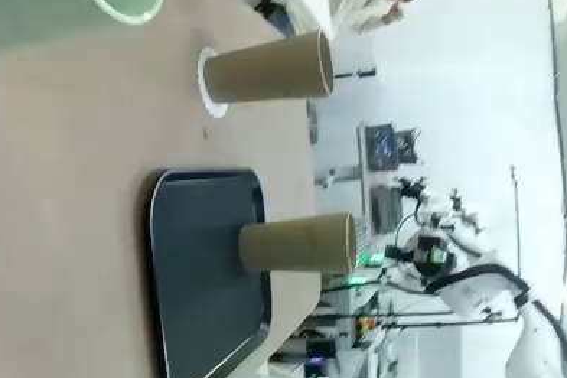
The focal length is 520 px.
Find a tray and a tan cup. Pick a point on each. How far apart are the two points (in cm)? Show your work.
Tray: at (212, 305), depth ~ 64.8 cm
Tan cup: at (292, 67), depth ~ 63.4 cm
Gap across the image ~ 31.5 cm
Depth gap = 64.8 - 63.4 = 1.4 cm
Straight-line distance = sqrt(gap across the image**2 + depth gap**2) = sqrt(31.5**2 + 1.4**2) = 31.5 cm
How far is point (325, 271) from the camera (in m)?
0.705
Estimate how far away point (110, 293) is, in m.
0.455
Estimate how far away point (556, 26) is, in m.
3.444
